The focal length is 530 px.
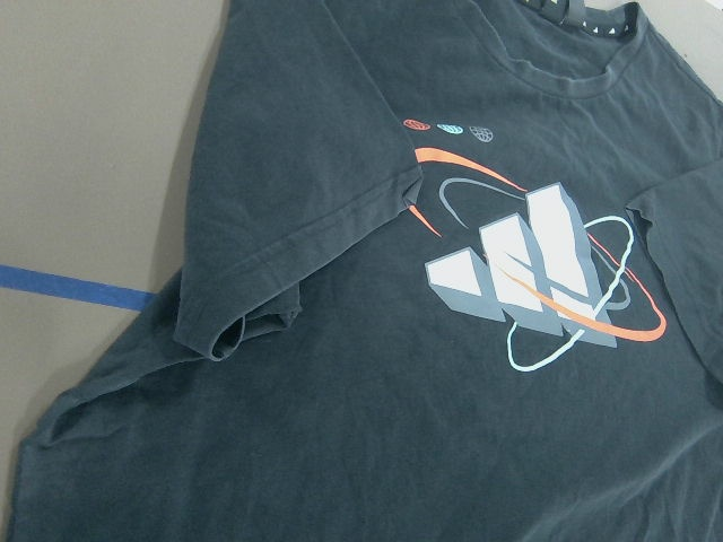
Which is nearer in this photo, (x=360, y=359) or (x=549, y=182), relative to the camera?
(x=360, y=359)

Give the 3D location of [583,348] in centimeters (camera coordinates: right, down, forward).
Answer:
(15.8, 5.3, 37.5)

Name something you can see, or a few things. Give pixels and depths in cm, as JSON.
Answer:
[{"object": "logo", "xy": [531, 278], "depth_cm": 36.7}]

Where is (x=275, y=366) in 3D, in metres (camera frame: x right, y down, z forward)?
(-0.047, 0.050, 0.284)

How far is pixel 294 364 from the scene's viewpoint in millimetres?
288

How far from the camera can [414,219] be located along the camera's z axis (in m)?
0.34

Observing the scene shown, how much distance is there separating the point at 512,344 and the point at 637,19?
316mm

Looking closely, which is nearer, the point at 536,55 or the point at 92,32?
the point at 92,32

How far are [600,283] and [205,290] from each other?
0.29m

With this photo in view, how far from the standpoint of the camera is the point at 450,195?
0.35 meters

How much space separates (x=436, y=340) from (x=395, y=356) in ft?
0.10

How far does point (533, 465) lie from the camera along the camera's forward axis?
33.7 cm

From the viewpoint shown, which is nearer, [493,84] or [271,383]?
[271,383]

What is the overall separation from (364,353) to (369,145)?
0.406 ft

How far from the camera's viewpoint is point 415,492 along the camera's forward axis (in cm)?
30.0

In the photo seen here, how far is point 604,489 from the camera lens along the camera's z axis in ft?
1.17

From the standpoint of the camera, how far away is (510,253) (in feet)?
1.19

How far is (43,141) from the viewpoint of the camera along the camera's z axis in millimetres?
256
